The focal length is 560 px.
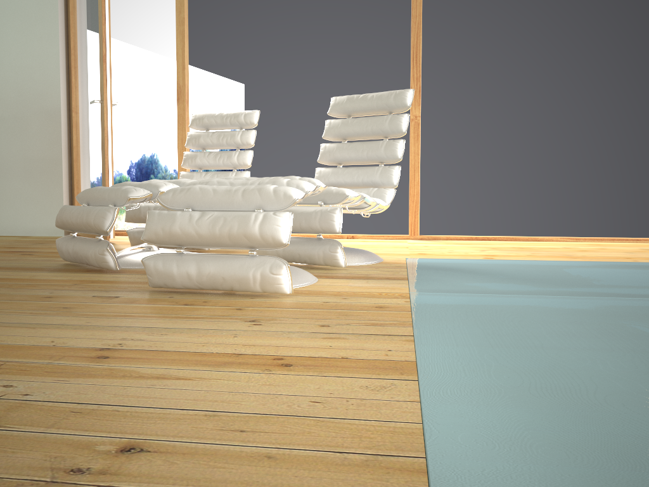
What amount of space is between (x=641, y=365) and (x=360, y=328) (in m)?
0.67

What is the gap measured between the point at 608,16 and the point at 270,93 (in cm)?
259

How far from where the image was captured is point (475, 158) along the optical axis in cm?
431

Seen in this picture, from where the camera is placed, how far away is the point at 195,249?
344 centimetres

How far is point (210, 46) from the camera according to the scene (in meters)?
4.53

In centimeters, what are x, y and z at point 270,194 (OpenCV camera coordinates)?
(-20, -12, 204)

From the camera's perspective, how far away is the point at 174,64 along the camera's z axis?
2580cm

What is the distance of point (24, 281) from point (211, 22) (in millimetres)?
2902

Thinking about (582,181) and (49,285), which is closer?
(49,285)

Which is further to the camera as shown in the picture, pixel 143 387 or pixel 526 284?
pixel 526 284

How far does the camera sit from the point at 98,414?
93cm

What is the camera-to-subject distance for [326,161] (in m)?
3.40

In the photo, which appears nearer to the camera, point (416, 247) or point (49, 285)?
point (49, 285)

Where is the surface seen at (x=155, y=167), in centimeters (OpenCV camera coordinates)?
(-744, -260, 2476)

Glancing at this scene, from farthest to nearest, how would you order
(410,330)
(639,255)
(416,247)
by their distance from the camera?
(416,247) > (639,255) > (410,330)

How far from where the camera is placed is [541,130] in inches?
167

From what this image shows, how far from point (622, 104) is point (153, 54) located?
2340cm

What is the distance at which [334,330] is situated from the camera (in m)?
1.51

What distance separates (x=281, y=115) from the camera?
177 inches

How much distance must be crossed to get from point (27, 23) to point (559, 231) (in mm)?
4531

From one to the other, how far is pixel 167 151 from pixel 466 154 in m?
22.9

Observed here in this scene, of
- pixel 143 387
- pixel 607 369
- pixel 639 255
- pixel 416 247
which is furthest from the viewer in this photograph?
pixel 416 247

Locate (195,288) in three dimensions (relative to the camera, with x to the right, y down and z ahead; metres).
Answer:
(-0.46, 0.22, 2.02)
